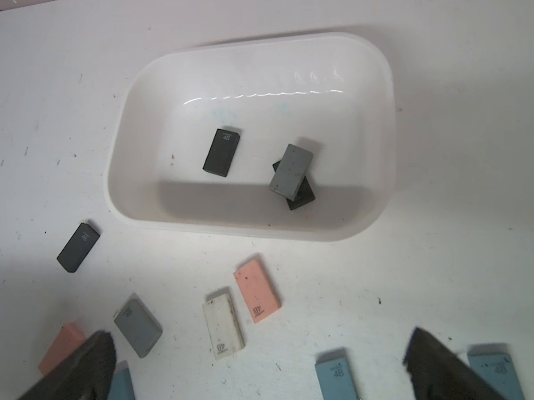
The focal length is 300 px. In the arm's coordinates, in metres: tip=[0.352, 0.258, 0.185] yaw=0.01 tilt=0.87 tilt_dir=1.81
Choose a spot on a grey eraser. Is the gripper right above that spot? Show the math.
Grey eraser: pixel (291, 169)
Where the gripper would land: (313, 319)
Gap right in the picture ~ -0.011 m
Gap up in the picture ~ 0.117 m
Picture right, in the arm's axes = (cos(yaw), sin(yaw)) = (cos(0.01), sin(0.01)) = (1.000, 0.010)
Picture up, in the arm's axes = (-sin(yaw), cos(yaw)) = (-0.010, 1.000)
Move = gap right * picture right + gap up * picture up = -0.011 * (1.000, 0.010) + 0.117 * (-0.010, 1.000) = (-0.012, 0.117) m
Target = tip + move = (0.352, 0.258) + (-0.012, 0.117) = (0.340, 0.375) m
Distance to move = sqrt((-0.012)**2 + 0.117**2) = 0.118 m
Lined up (within 0.02 m)? 0.118 >= 0.02, so no
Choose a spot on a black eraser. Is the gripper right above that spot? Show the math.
Black eraser: pixel (221, 152)
Where the gripper would land: (313, 319)
Gap right in the picture ~ -0.084 m
Gap up in the picture ~ 0.146 m
Picture right, in the arm's axes = (cos(yaw), sin(yaw)) = (cos(0.01), sin(0.01)) = (1.000, 0.010)
Picture up, in the arm's axes = (-sin(yaw), cos(yaw)) = (-0.010, 1.000)
Move = gap right * picture right + gap up * picture up = -0.084 * (1.000, 0.010) + 0.146 * (-0.010, 1.000) = (-0.085, 0.145) m
Target = tip + move = (0.352, 0.258) + (-0.085, 0.145) = (0.267, 0.403) m
Distance to move = sqrt((-0.085)**2 + 0.145**2) = 0.168 m
Lined up (within 0.02 m)? 0.168 >= 0.02, so no
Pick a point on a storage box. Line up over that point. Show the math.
Storage box: pixel (125, 142)
Where the gripper would land: (313, 319)
Gap right in the picture ~ -0.168 m
Gap up in the picture ~ 0.146 m
Picture right, in the arm's axes = (cos(yaw), sin(yaw)) = (cos(0.01), sin(0.01)) = (1.000, 0.010)
Picture up, in the arm's axes = (-sin(yaw), cos(yaw)) = (-0.010, 1.000)
Move = gap right * picture right + gap up * picture up = -0.168 * (1.000, 0.010) + 0.146 * (-0.010, 1.000) = (-0.169, 0.144) m
Target = tip + move = (0.352, 0.258) + (-0.169, 0.144) = (0.183, 0.402) m
Distance to move = sqrt((-0.169)**2 + 0.144**2) = 0.222 m
Lined up before moving (within 0.02 m)? 0.222 >= 0.02, so no
